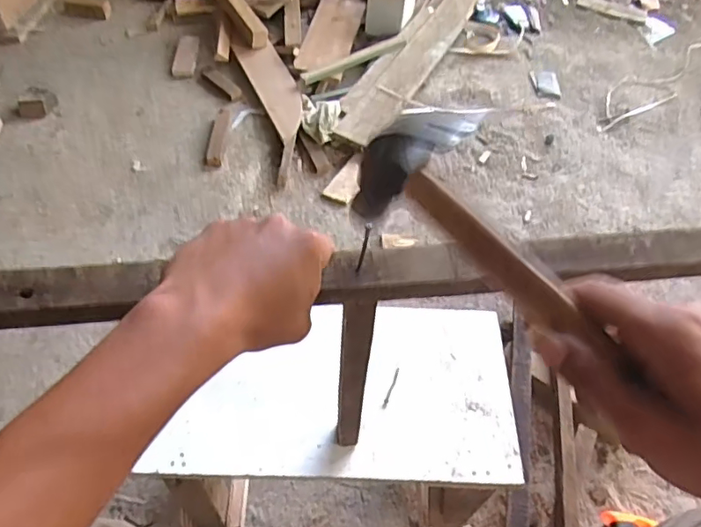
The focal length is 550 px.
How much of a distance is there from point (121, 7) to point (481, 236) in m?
1.673

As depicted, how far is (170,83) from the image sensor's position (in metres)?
1.403

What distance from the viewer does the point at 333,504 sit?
0.806 m

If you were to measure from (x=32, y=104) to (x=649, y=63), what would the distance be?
1.608 m

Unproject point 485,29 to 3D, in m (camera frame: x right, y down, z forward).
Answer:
(0.397, -0.681, 1.639)

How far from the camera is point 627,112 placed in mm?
1440

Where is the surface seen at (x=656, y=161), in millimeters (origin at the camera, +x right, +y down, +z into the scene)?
(735, -243, 1312)

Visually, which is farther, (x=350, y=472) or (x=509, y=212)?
(x=509, y=212)

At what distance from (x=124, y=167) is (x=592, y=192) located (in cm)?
101.9

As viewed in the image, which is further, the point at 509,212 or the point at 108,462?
the point at 509,212

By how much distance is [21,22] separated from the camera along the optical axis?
151.4 centimetres

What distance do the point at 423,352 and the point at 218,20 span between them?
121.6 cm

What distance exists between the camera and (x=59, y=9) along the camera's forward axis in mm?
1591

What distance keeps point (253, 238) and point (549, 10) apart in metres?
1.738

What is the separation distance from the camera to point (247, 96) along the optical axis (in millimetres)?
1351

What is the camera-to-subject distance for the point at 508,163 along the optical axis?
1309 millimetres

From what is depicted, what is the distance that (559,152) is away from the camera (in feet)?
4.368

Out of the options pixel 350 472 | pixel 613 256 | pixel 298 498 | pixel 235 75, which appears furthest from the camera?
pixel 235 75

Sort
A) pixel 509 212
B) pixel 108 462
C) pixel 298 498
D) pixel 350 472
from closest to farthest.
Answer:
1. pixel 108 462
2. pixel 350 472
3. pixel 298 498
4. pixel 509 212

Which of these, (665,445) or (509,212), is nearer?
(665,445)

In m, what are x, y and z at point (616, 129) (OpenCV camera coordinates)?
(0.678, -0.341, 1.402)

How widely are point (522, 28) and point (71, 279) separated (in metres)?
1.595

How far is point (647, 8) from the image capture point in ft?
5.696
